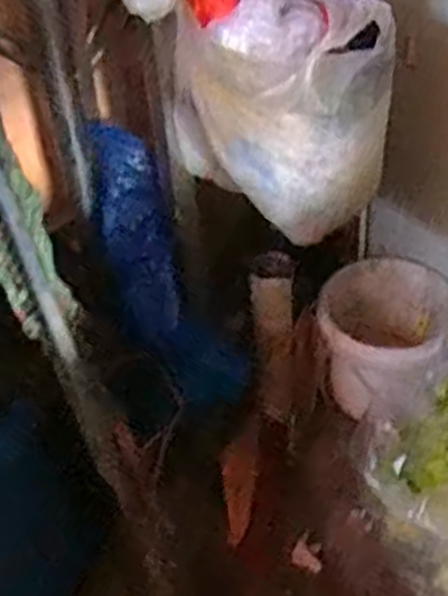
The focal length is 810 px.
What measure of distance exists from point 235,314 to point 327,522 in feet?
1.358

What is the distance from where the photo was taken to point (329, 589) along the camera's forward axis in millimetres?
1406

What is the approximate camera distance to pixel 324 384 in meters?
1.552

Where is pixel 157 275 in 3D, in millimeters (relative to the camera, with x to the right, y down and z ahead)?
(-104, -35, 1280)

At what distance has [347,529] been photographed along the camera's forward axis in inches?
56.73

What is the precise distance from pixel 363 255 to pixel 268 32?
2.733ft

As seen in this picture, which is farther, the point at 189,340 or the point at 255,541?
the point at 255,541

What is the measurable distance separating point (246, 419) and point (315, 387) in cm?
14.4

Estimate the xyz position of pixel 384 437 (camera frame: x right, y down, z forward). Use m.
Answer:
(0.269, 0.234, 1.348)

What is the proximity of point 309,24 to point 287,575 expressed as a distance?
0.973m

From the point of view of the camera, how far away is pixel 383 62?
892 mm

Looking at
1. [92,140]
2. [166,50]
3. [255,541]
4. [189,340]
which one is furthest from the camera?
[255,541]

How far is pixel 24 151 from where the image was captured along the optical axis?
129.0 cm

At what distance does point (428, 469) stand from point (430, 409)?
0.109 m

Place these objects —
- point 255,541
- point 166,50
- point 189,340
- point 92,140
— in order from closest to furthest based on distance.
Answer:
point 166,50, point 92,140, point 189,340, point 255,541

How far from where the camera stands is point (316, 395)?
1.556 metres

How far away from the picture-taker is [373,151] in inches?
39.77

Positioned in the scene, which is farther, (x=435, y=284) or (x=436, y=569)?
(x=435, y=284)

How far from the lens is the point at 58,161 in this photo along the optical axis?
4.204 ft

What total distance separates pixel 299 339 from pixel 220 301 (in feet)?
0.688

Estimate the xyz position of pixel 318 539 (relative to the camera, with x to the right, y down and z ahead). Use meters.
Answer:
(0.176, 0.448, 1.505)

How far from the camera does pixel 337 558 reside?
1429 mm

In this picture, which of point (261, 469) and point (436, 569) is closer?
point (436, 569)
